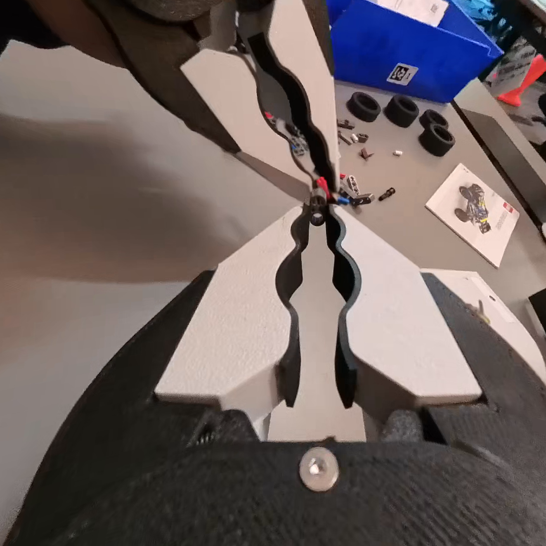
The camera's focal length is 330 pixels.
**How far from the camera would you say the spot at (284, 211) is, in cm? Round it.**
28 centimeters

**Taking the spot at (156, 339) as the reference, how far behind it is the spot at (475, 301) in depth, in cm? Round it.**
20 centimeters

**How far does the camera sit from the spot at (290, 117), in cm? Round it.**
18 centimeters

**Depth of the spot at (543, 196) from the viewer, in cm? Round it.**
46 centimeters

